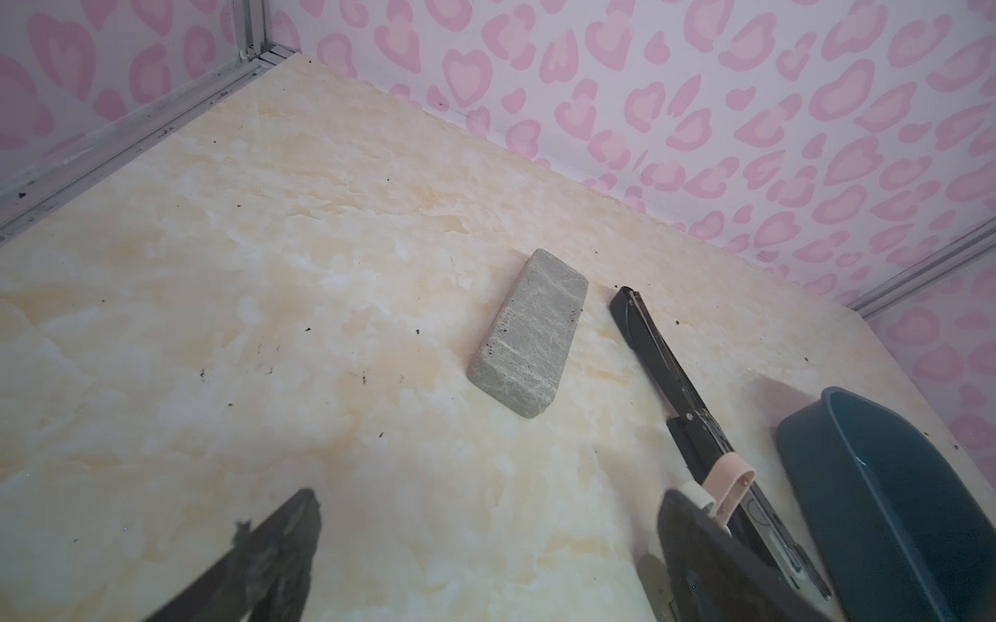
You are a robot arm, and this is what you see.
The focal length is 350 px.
depth reading for the grey speckled block at [516, 366]	26.3 cm
width across the grey speckled block at [516, 366]	6.6 cm
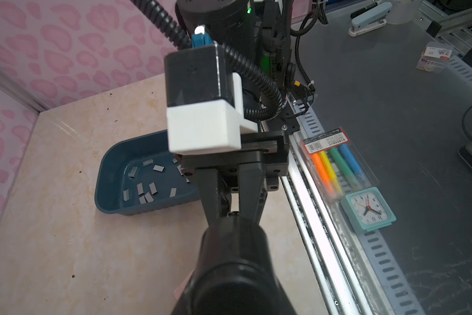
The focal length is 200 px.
depth reading for the dark blue tray at [133, 151]	48.6 cm
width across the stapler at [367, 22]	5.6 cm
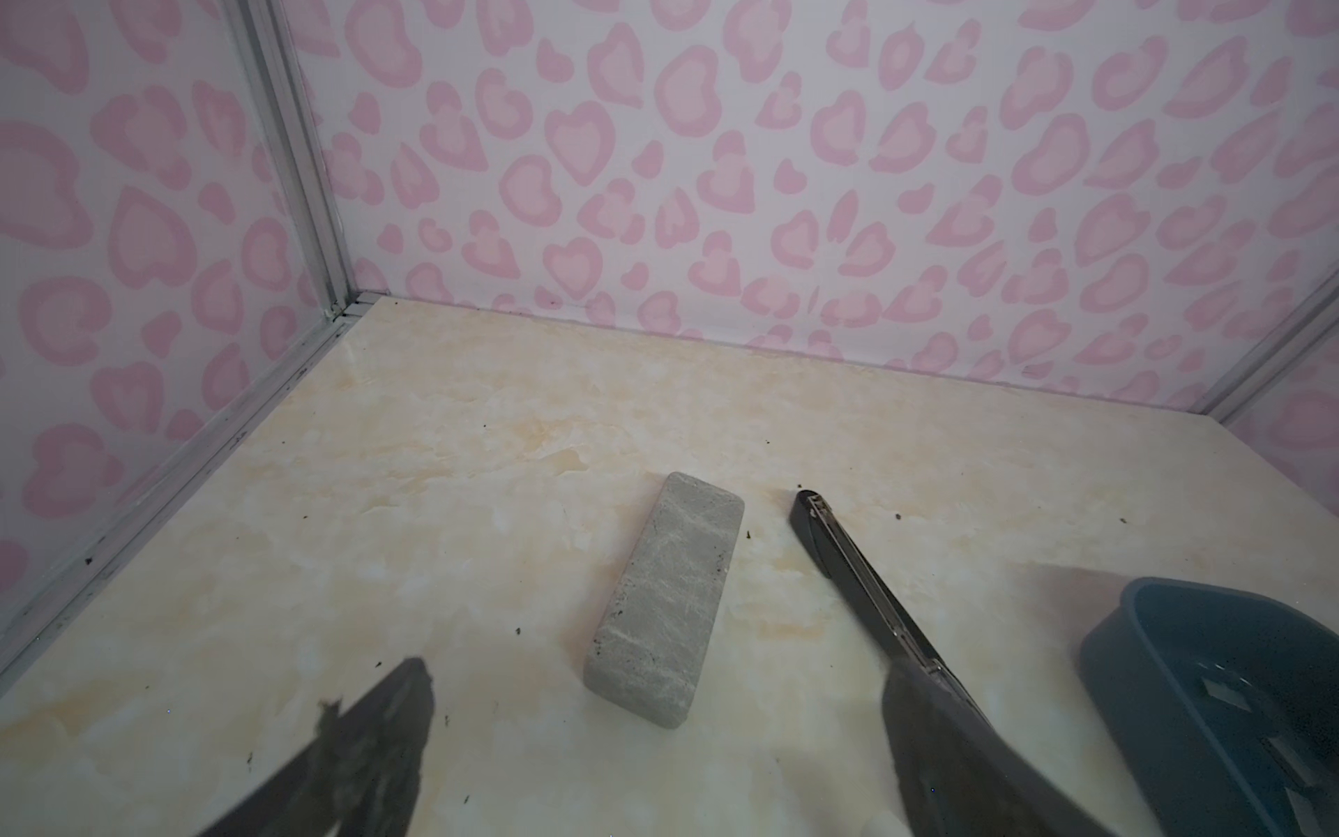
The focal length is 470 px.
depth reading for the dark blue tray at [1206, 667]	34.8 cm
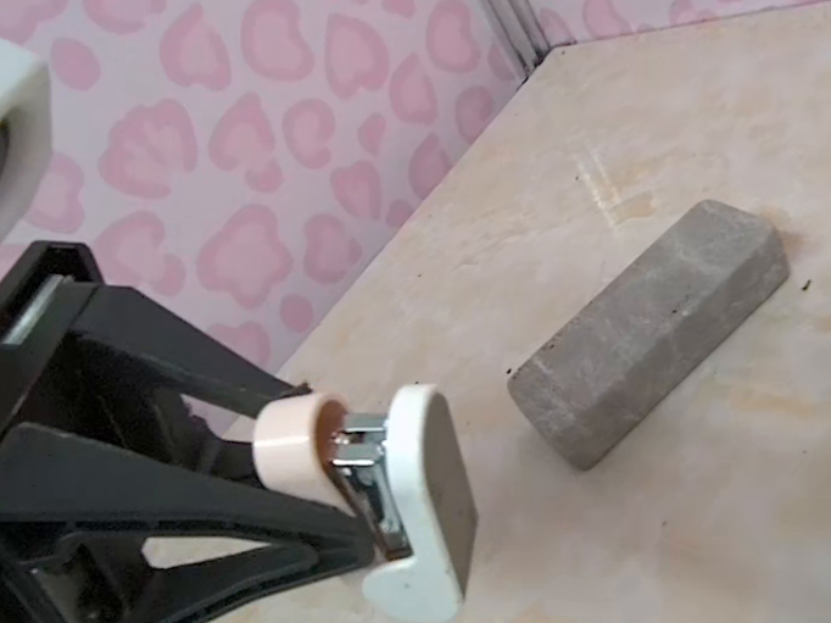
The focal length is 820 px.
depth reading for the grey block at [709, 272]	43.5 cm
